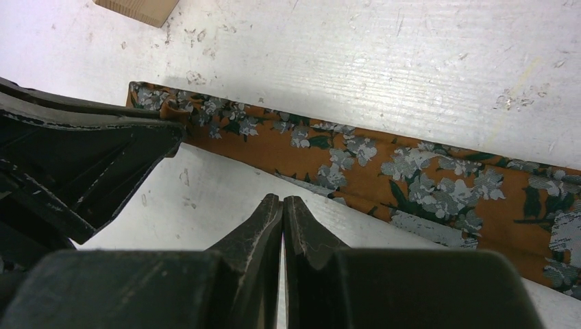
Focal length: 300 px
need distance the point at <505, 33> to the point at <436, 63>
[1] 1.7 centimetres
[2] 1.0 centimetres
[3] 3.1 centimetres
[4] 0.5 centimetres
3
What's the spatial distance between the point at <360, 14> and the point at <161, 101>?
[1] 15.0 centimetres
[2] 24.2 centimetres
1
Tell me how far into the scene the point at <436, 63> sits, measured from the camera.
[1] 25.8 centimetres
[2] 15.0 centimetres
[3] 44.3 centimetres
2
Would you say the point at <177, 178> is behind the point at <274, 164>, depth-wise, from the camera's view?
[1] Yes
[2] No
1
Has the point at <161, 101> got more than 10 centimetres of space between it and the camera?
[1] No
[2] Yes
2
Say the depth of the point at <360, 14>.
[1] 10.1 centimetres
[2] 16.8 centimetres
2
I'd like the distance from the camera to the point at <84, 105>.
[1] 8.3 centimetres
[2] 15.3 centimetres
2
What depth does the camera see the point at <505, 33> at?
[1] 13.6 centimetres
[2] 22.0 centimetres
1
